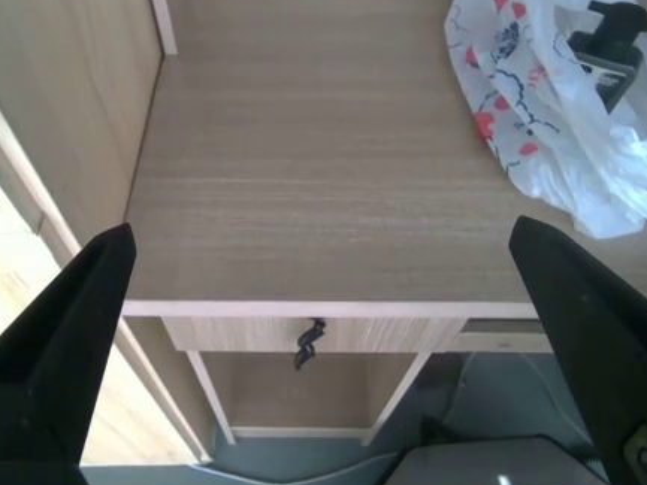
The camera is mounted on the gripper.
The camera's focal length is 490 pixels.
The spot at 160,11 sits 0.522 m from the camera.
As for the spot at 610,405 and the spot at 275,18, the farther away is the spot at 275,18.
The vector from the spot at 160,11 to the spot at 583,44 has a length of 0.410 m.
For the spot at 223,236 versus the spot at 287,367, closer to the camera is the spot at 223,236.
The distance between the lens and the spot at 33,82 is 0.265 m.
In this image, the depth of the spot at 583,44 is roughly 0.450 m.
